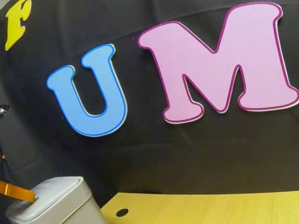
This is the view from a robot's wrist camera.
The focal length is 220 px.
(1) what's the real distance the point at (x=152, y=25) to the point at (x=220, y=104)
Answer in mm. Roughly is fine. Don't use digits.
Solution: three hundred eleven millimetres
(2) Find which of the point at (x=232, y=4) and the point at (x=152, y=25) lies farther from the camera.
Solution: the point at (x=152, y=25)
(3) Could you estimate how far the point at (x=119, y=157) is from the camera (mm)? Roughly is fine. Don't use digits.
Solution: seven hundred fifty-six millimetres
(4) how far is it the point at (x=173, y=196) to the point at (x=184, y=141)
Answer in mm. Roughly is fine. Don't use digits.
Solution: two hundred seventy-five millimetres
(5) What depth does the camera see the point at (x=173, y=196) at (mm)? Roughly is fine. Don't use digits.
Solution: seven hundred nineteen millimetres
(6) What is the distance between the camera and the point at (x=237, y=91) (mm)? Roughly is fine. Don't use digits.
Solution: four hundred seventy-nine millimetres
(7) Looking at this photo, what's the depth of the point at (x=184, y=141) (mm)? Roughly is fine. Don't use digits.
Solution: six hundred seven millimetres
